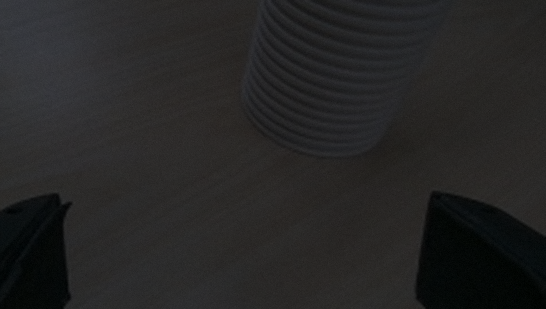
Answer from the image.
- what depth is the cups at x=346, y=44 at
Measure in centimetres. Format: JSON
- {"result_cm": 19.1}
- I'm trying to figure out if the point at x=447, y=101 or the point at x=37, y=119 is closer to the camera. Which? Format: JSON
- {"result": "point at x=37, y=119"}
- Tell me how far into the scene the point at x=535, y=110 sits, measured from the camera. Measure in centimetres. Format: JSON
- {"result_cm": 30.0}
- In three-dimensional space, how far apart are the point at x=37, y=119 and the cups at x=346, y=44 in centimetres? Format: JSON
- {"result_cm": 13.3}
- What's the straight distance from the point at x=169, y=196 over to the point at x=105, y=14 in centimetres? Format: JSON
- {"result_cm": 13.7}
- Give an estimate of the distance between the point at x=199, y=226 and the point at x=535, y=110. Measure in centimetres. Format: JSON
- {"result_cm": 21.1}
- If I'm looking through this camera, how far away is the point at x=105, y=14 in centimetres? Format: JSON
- {"result_cm": 27.6}
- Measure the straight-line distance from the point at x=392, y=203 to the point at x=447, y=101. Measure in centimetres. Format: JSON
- {"result_cm": 9.2}
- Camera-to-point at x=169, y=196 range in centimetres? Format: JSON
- {"result_cm": 19.4}
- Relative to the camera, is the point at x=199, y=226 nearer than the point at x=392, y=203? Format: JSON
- {"result": true}
